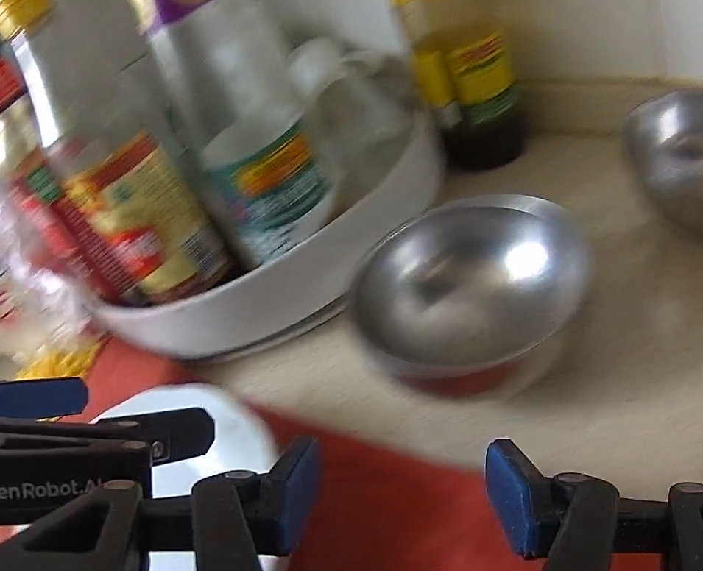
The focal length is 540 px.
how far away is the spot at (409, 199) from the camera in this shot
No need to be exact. 34 centimeters
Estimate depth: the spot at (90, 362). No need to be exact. 36 centimeters
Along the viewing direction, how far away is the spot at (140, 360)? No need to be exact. 33 centimeters
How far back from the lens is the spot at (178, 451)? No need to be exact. 17 centimeters
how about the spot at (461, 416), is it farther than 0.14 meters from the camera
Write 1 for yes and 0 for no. 1
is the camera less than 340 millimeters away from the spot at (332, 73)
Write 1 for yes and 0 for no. 0
